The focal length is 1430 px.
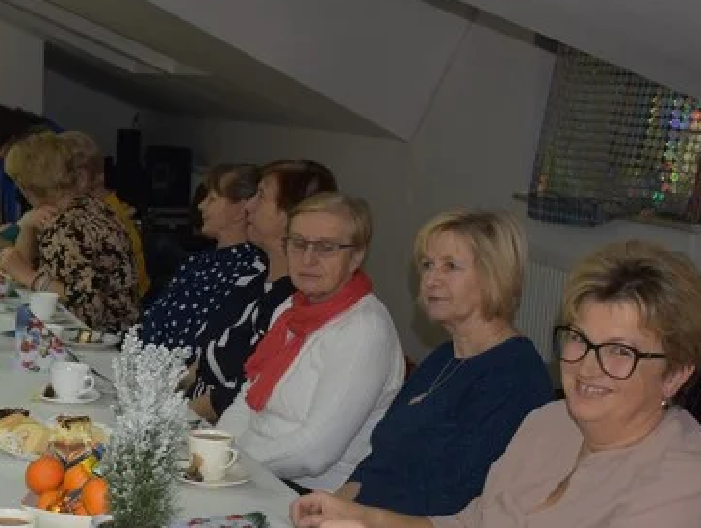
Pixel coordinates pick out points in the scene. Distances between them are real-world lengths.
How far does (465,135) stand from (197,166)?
5.13 meters

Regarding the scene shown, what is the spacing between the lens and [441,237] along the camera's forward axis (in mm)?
2982

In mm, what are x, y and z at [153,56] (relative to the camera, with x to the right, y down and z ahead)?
(-1328, -1394, 9603)

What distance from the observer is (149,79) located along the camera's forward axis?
10746mm

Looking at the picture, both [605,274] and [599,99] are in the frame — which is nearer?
[605,274]

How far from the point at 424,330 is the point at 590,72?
1621 mm

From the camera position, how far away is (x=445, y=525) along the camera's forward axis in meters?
2.43

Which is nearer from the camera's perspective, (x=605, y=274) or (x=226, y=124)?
(x=605, y=274)

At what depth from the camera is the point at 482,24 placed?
278 inches

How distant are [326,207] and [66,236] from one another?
6.02ft

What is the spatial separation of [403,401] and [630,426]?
0.95 metres

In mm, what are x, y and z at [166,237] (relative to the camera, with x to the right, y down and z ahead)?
(-807, -116, 6244)

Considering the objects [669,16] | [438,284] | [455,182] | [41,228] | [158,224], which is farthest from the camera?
[158,224]

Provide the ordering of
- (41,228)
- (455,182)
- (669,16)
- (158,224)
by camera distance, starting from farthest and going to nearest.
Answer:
(158,224), (455,182), (41,228), (669,16)

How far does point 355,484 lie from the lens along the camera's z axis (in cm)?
304

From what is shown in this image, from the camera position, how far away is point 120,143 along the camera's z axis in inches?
469

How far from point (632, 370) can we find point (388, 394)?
4.30 ft

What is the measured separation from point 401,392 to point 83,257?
207 cm

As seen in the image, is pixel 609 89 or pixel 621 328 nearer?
pixel 621 328

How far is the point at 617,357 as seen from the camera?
2.14 metres

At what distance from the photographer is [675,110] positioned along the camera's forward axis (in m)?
5.57

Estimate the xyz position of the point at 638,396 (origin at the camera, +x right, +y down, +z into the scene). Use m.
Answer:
(0.42, 0.19, 2.14)

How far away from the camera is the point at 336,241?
329 centimetres
